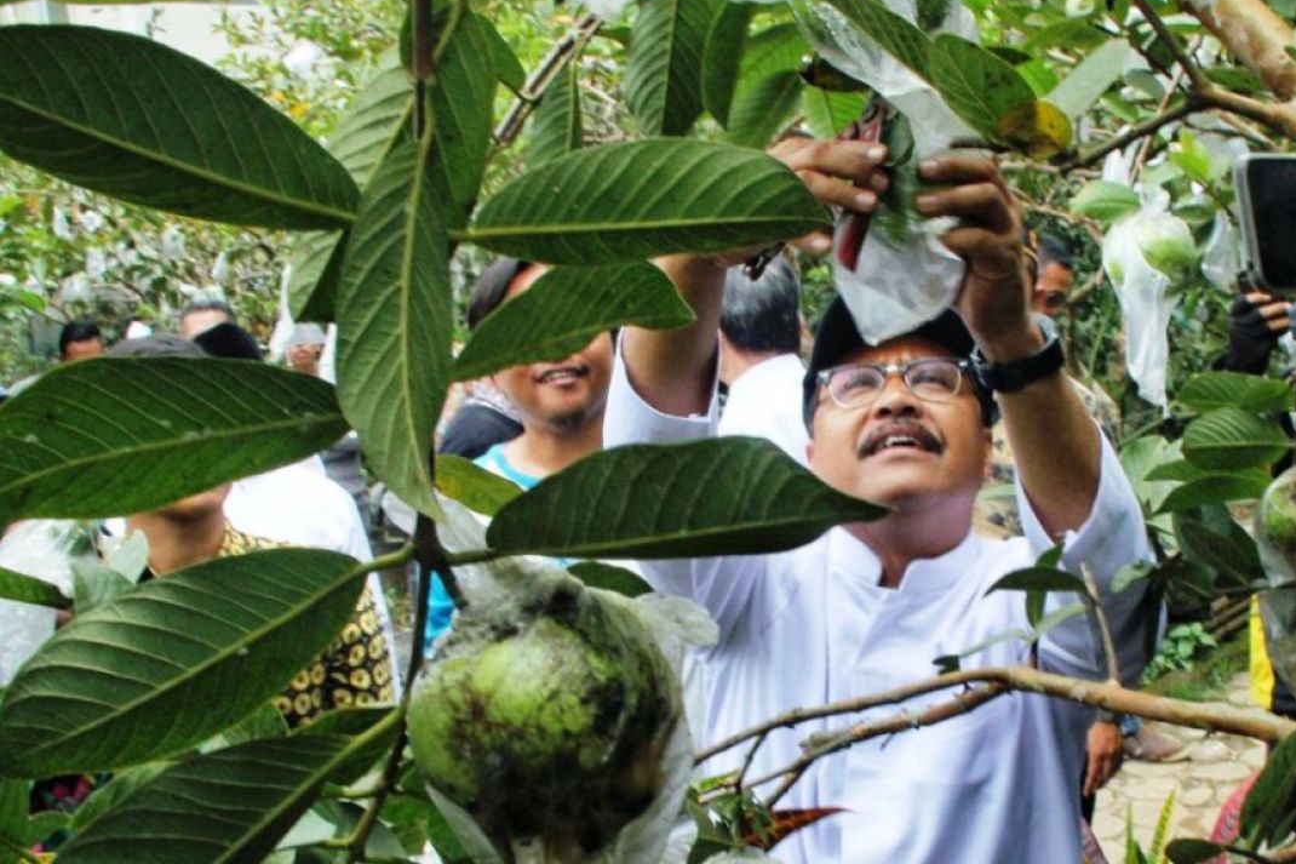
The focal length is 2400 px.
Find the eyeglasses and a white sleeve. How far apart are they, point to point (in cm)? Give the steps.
Eyeglasses: pixel (877, 377), depth ≈ 231.3 cm
White sleeve: pixel (697, 571), depth ≈ 216.9 cm
Gap across the image ≈ 24.5 cm
Depth gap = 231.3 - 216.9 = 14.4 cm
Straight-line distance = √(gap across the image² + depth gap²) = √(24.5² + 14.4²) = 28.4 cm
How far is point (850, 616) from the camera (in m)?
2.264
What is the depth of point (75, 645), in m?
1.172
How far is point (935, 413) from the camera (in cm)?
228.5
